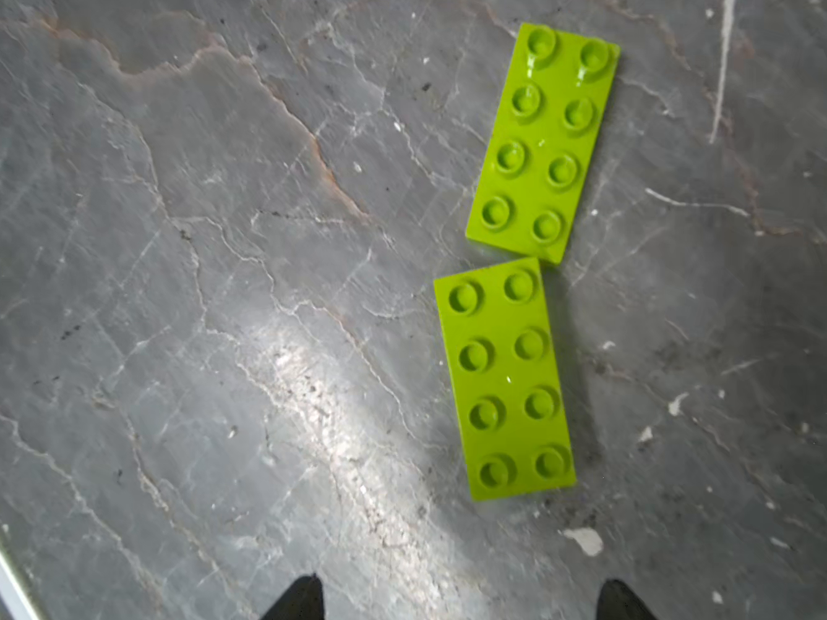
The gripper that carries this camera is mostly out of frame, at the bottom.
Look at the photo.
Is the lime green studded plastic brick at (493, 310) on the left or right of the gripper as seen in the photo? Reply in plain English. Going by the photo, right.
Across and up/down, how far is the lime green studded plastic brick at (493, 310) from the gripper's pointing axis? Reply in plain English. It's 1.0 centimeters to the right and 4.5 centimeters up in the gripper's frame.
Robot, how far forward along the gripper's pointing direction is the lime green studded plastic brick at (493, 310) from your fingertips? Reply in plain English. Roughly 5.2 centimeters ahead of the tips.
